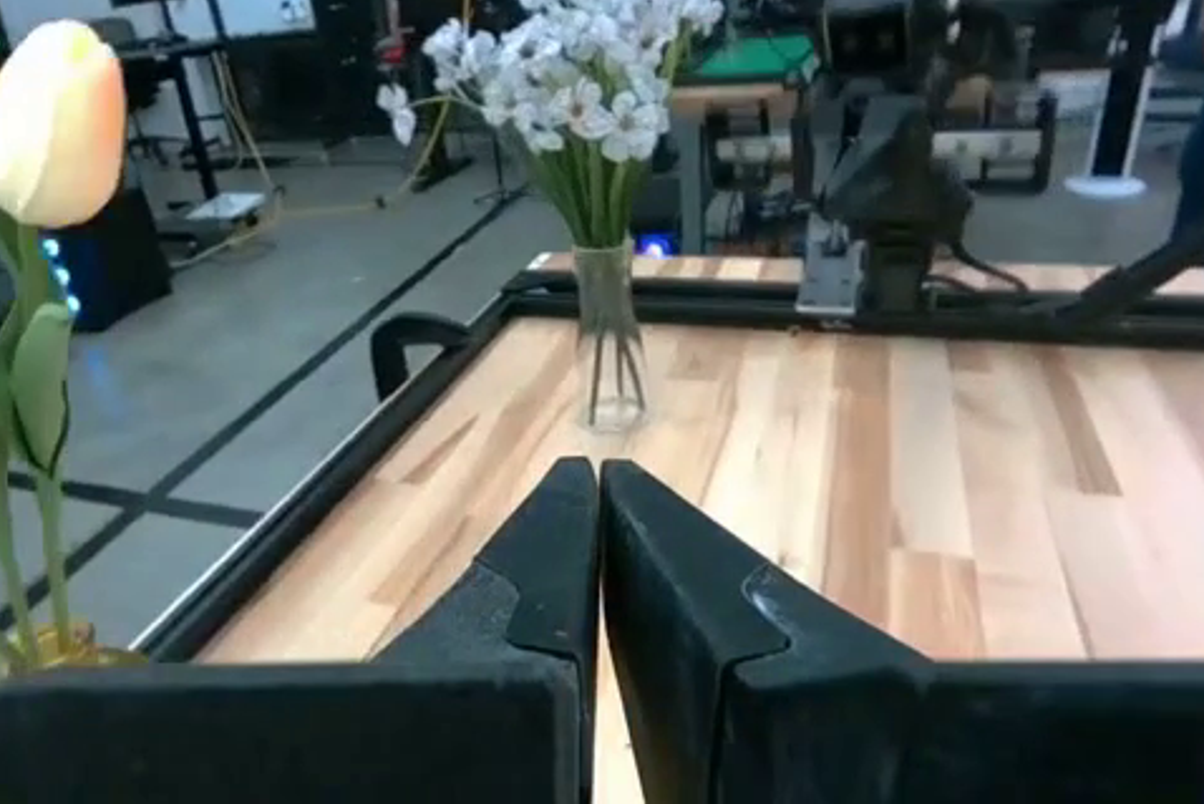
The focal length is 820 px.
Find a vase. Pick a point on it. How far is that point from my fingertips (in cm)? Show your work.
Where the fingertips would meet: pixel (594, 501), depth ≈ 11.0 cm
Vase: pixel (608, 328), depth ≈ 61.6 cm
Forward = object depth − fingertip depth = 61.6 − 11.0 = 50.6 cm
Right of the fingertips ≈ 5.7 cm
Down from the fingertips ≈ -4.1 cm
Straight-line distance = √(forward² + right² + down²) = √(50.6² + 5.7² + (-4.1)²) = 51.1 cm
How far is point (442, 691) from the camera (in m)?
0.035
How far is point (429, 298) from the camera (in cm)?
333.9
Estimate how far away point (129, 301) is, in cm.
355.2
